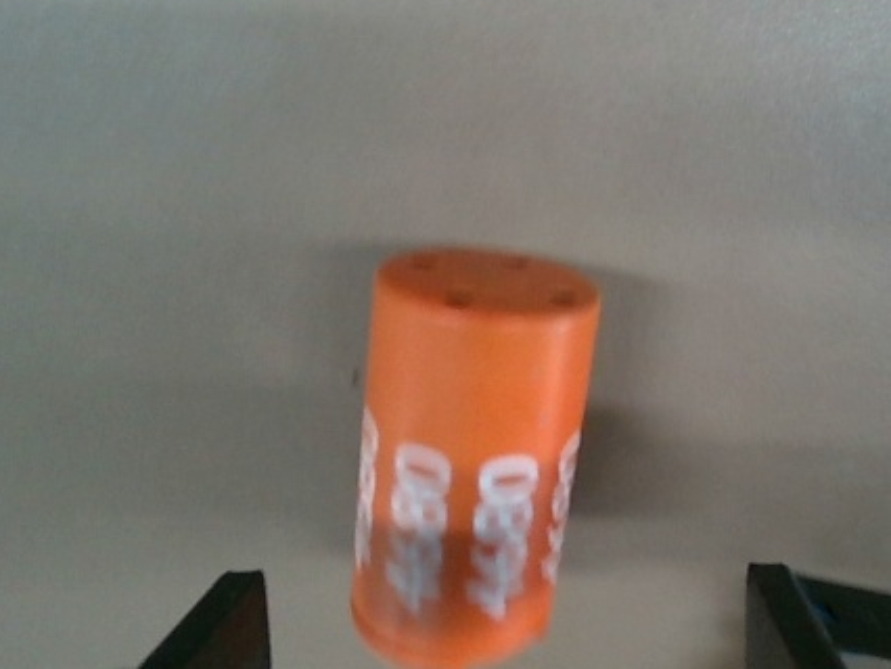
depth of the orange cylinder seen at (x=480, y=362) (cm): 14.9
the orange cylinder seen at (x=480, y=362) side-to-side offset (cm; positive means left): 0.5
